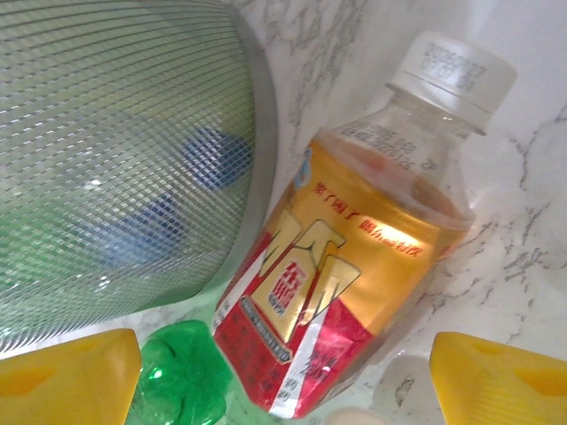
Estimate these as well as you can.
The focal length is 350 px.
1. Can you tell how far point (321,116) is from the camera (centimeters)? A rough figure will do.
17 centimeters.
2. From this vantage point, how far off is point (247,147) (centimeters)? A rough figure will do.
Roughly 17 centimeters from the viewpoint.
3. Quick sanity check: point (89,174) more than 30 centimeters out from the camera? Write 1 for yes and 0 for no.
0
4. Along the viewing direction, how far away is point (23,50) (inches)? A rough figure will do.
4 inches.
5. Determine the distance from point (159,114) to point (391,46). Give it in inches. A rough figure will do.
Somewhere around 4 inches.
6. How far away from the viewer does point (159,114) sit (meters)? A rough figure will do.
It's roughly 0.14 meters from the lens.
